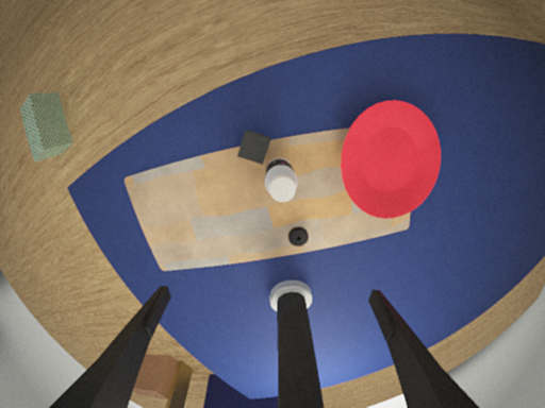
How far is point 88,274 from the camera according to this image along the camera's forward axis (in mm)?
1270

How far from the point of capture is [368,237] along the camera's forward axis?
16.00 inches

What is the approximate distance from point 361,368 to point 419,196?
68.0 centimetres

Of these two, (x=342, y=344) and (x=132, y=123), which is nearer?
(x=342, y=344)

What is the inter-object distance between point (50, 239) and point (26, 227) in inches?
18.20

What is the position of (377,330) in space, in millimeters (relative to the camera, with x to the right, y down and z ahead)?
(308, 373, 528)

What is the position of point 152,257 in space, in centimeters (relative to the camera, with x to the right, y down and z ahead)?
(-25.8, 11.6, 42.2)

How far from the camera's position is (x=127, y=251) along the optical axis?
1.370 ft

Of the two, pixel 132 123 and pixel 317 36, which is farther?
pixel 132 123

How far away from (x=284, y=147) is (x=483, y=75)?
0.501 metres

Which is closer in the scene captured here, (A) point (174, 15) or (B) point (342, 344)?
(B) point (342, 344)

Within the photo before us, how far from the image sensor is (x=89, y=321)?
1521 mm

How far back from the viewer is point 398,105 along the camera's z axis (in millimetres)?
297

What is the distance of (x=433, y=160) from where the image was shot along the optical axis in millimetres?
332

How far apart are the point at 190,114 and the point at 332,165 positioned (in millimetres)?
249

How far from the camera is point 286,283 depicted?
1.428 feet

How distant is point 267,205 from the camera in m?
0.380
